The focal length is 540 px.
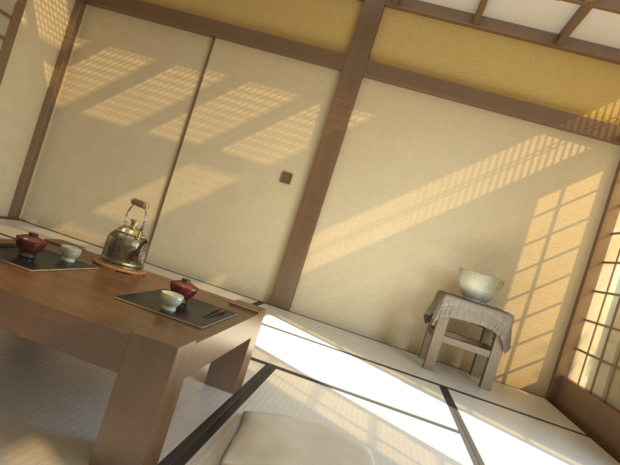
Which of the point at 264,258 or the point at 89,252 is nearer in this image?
the point at 89,252

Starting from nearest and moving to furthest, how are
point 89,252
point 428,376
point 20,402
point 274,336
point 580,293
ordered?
1. point 20,402
2. point 89,252
3. point 274,336
4. point 428,376
5. point 580,293

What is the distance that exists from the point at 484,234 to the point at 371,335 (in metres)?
1.33

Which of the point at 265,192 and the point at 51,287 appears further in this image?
the point at 265,192

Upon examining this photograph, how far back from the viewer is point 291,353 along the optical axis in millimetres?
3209

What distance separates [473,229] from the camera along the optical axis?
4.70 metres

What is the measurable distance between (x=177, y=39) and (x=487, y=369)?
4.06 m

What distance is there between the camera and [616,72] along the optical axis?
460 cm

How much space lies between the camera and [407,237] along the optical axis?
4770 mm

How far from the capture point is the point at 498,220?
4.67m

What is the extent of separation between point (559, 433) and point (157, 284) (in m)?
2.65

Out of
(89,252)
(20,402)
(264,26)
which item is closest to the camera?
(20,402)

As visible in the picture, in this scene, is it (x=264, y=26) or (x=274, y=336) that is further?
(x=264, y=26)

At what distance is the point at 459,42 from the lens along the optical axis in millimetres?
4785

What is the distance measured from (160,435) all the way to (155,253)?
3.87 meters

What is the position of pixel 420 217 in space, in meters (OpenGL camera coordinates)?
(0.98, 0.14, -4.77)

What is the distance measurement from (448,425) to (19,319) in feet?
6.91

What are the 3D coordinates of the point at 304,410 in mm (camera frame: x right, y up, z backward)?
(-22, -747, -2258)

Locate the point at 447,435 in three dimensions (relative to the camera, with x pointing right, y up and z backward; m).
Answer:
(0.65, -0.96, -2.53)

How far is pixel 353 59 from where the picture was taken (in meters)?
4.83

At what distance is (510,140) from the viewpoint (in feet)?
15.4

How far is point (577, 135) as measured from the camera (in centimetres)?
462

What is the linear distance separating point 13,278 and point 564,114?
4436 mm
